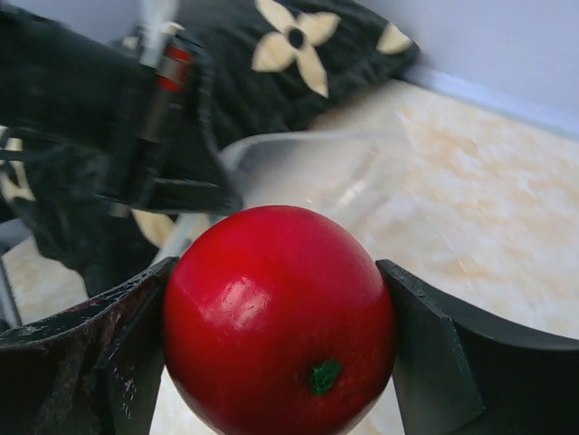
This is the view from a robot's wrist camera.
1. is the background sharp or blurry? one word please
blurry
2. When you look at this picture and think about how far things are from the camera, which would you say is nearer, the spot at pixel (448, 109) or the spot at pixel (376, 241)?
spot at pixel (376, 241)
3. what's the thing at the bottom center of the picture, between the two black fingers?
a shiny red toy tomato or similar fruit
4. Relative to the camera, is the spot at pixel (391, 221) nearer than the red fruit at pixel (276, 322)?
No.
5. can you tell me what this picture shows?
a black gripper is holding a shiny red round fruit with a green spot, with a blurry clear container, a dark flower-patterned cloth and some black equipment behind it.
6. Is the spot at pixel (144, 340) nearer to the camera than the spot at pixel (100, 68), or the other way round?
spot at pixel (144, 340)
